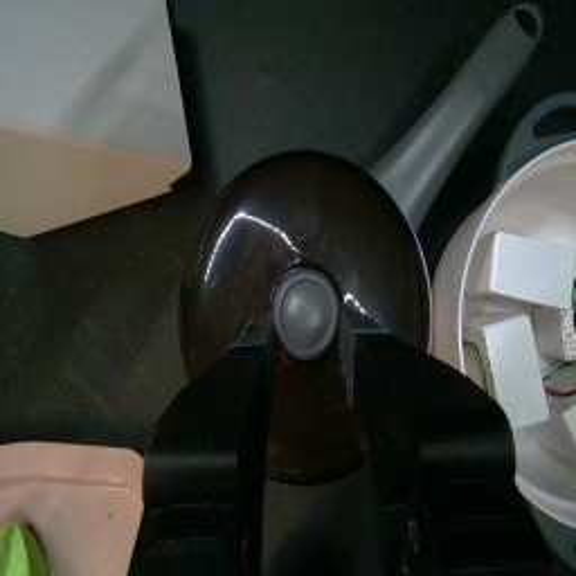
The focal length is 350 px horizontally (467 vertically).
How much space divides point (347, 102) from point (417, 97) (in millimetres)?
37

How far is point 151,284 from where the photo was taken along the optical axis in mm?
184

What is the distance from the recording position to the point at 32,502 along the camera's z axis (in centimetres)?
17.7

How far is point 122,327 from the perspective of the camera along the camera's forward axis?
18.3cm

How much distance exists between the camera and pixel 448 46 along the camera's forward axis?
186 mm

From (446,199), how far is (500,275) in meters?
0.055

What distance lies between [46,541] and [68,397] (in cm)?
5.5

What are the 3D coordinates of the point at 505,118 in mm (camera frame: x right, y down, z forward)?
(118, -69, 191)

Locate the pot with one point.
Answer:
(237, 248)

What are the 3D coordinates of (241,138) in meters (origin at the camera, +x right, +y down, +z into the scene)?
(-0.025, -0.058, 0.184)

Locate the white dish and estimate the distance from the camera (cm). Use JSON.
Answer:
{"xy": [529, 293], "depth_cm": 14.7}

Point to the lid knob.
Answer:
[304, 293]

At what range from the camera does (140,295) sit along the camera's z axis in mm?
184

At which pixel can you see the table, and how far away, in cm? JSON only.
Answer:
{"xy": [271, 68], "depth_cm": 18.5}

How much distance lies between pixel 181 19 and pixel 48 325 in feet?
0.464

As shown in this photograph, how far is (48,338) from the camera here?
184 millimetres

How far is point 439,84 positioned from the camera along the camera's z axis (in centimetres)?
18.5

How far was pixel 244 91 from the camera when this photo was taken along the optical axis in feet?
0.607
